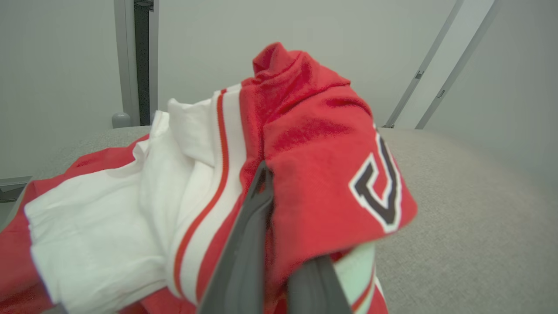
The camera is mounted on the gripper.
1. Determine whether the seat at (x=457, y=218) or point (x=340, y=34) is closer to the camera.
It's the seat at (x=457, y=218).
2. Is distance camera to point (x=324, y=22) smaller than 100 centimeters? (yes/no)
yes
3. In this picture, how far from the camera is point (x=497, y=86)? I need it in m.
0.684 meters, roughly.
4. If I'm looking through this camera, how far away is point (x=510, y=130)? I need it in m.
Point (x=510, y=130) sits about 0.656 meters away.
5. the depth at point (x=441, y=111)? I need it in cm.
It's 86.5 centimeters away.
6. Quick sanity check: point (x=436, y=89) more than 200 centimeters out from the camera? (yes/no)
no
